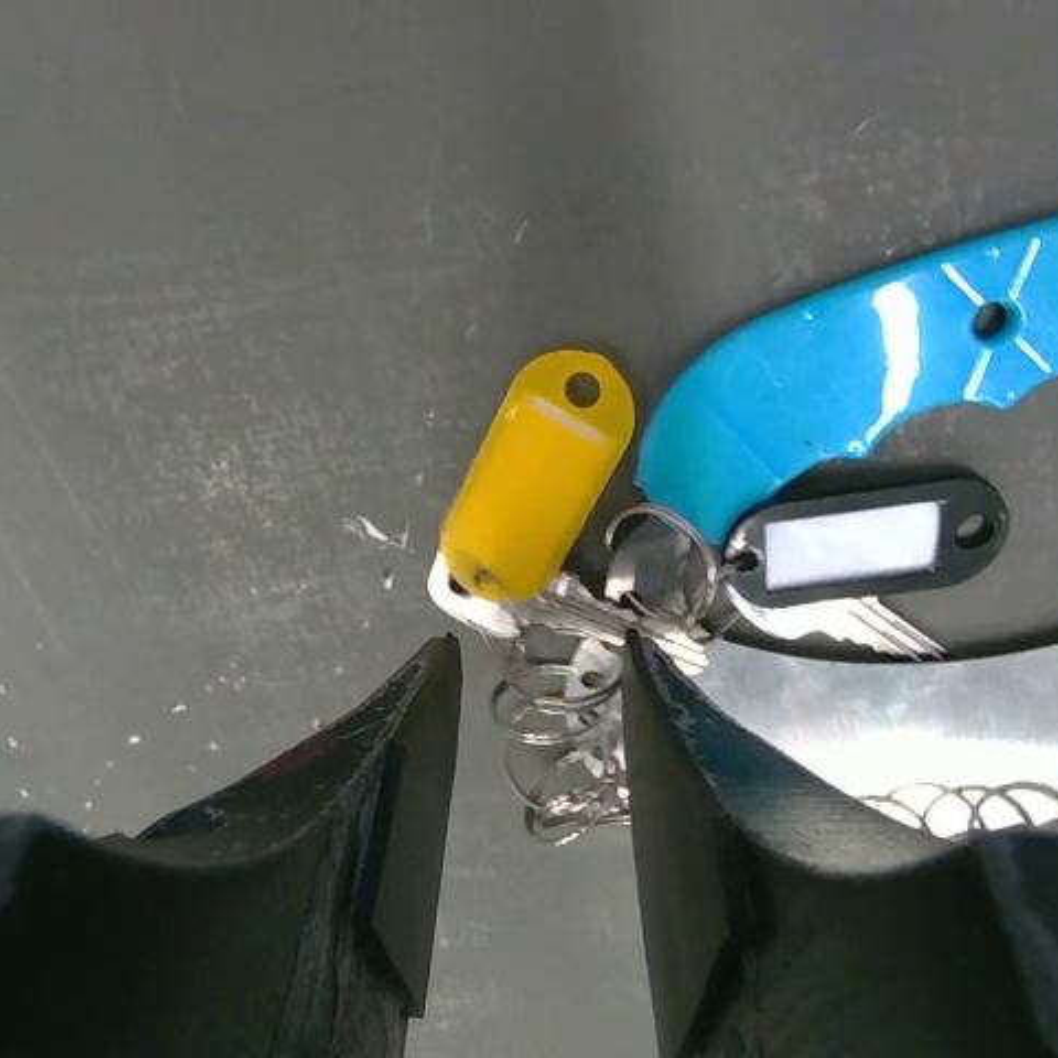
Between the small black plastic key tag at (907, 538) and the yellow plastic key tag at (565, 424), how far is it?
[A] 21 millimeters
[B] 36 millimeters
[C] 62 millimeters

C

Before the grasp: does the yellow plastic key tag at (565, 424) fit within a 40 millimeters grip aperture?
[A] Yes
[B] No

A

What's the real length of the yellow plastic key tag at (565, 424), longest dimension?
[A] 185 millimeters
[B] 48 millimeters
[C] 363 millimeters
[D] 94 millimeters

B

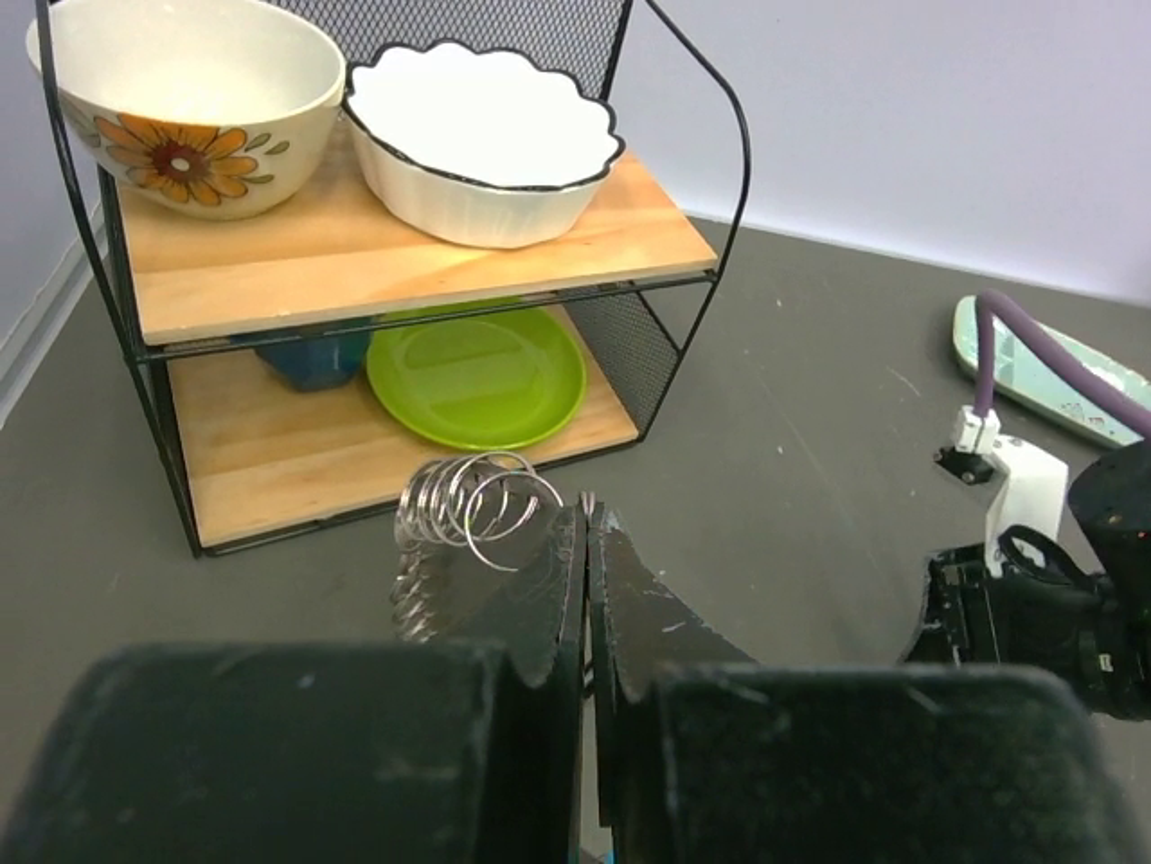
Between the green plate at (486, 382) and the flowered bowl at (205, 99), how far is it?
[A] 160 millimeters
[B] 228 millimeters

B

Before the grasp: does the scalloped white bowl at (486, 152) fit within a 300 millimeters grip aperture?
[A] No
[B] Yes

B

